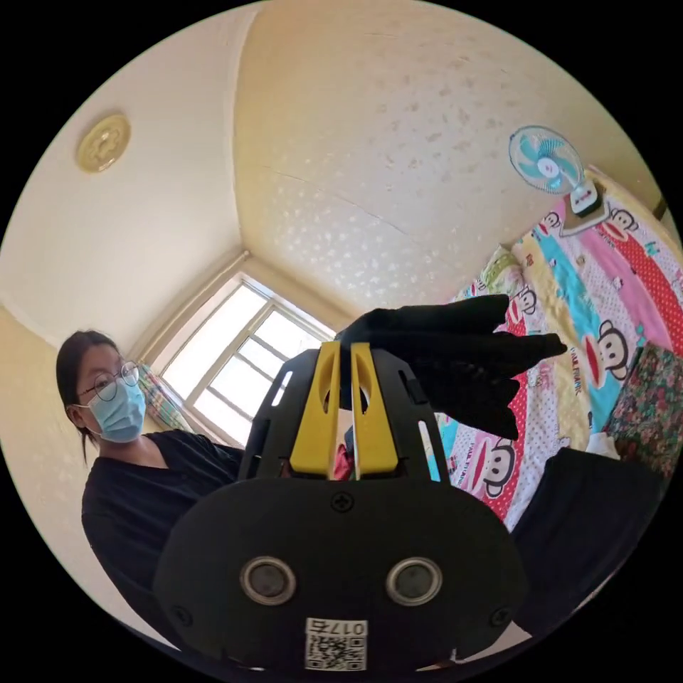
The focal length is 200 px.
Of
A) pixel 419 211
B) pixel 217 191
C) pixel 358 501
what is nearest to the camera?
pixel 358 501

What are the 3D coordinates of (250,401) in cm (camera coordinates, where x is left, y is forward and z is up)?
(98.8, 203.7, -60.0)

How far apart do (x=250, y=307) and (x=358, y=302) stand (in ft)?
4.635

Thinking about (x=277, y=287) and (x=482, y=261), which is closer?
(x=482, y=261)

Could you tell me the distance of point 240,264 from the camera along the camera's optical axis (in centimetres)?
231.6

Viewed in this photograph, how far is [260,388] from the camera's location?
2.107 metres

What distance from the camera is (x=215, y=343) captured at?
2182mm

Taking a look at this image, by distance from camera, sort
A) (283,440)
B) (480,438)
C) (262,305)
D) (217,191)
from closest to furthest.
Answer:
(283,440) → (480,438) → (217,191) → (262,305)

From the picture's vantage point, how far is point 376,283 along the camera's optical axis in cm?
177.9

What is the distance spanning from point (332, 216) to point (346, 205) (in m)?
0.173

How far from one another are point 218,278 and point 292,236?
115.4cm

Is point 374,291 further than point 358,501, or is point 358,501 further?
point 374,291

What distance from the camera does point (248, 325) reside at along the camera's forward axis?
230.3 centimetres

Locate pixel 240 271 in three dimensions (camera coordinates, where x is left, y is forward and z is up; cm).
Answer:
(127.3, 229.3, 97.8)

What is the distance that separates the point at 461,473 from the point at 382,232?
1.507 meters

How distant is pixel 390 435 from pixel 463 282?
1.597 m

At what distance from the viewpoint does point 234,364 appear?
2137 millimetres

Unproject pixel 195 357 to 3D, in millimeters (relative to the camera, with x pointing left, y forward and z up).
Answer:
(1768, 2077, -126)

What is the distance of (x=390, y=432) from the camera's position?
0.221 ft

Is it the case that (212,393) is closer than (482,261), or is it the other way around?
(482,261)

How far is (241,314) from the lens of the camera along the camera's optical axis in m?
2.378

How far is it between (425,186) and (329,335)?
1834 millimetres

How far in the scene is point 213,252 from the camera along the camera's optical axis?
6.394 ft
